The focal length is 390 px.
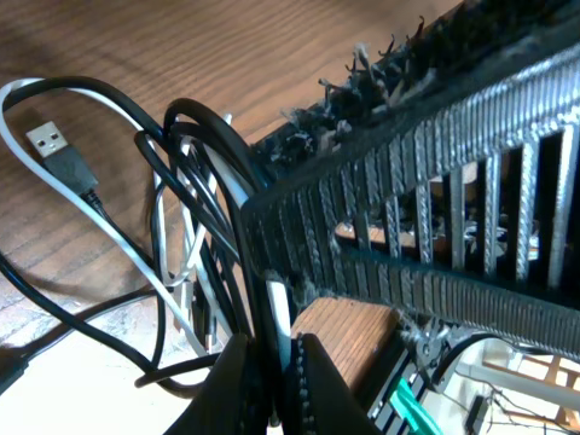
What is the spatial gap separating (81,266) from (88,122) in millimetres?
69

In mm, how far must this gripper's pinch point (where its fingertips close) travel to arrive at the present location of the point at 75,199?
129

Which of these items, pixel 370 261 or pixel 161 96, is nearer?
pixel 370 261

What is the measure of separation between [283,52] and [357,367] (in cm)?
24.5

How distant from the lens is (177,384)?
0.689ft

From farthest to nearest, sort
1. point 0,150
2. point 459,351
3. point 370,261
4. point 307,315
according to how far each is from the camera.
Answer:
1. point 459,351
2. point 307,315
3. point 0,150
4. point 370,261

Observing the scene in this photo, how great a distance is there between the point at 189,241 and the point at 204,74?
98mm

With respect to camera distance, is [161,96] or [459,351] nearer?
[161,96]

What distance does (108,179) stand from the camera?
19.1 cm

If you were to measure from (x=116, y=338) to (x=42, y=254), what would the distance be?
0.176 ft

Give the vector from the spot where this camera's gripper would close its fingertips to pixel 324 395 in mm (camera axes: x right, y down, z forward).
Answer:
(10, -5, -31)

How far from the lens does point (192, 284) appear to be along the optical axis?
0.214 metres

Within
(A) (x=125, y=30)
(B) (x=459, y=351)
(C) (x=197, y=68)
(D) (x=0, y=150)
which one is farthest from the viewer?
(B) (x=459, y=351)

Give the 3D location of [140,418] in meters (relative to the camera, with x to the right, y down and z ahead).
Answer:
(-0.078, 0.105, 0.200)

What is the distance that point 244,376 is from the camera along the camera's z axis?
0.073 meters

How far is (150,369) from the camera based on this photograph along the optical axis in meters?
0.198

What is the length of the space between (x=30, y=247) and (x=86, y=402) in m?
0.079

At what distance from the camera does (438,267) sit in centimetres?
6.1

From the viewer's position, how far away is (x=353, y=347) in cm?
31.3

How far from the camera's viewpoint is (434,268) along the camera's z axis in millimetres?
61

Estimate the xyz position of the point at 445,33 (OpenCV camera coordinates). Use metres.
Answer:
(0.029, -0.034, 0.073)

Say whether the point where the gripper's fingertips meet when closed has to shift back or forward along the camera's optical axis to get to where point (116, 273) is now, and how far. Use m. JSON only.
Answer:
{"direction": "forward", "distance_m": 0.098}

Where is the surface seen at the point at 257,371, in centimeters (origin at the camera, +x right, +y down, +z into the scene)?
(-0.7, 3.2, 8.2)

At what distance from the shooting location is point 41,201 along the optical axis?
17.2 centimetres

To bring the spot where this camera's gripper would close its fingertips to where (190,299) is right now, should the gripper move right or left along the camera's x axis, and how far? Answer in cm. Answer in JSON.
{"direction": "left", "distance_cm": 5.1}

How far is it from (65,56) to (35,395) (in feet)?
0.509

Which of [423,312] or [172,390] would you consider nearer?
[423,312]
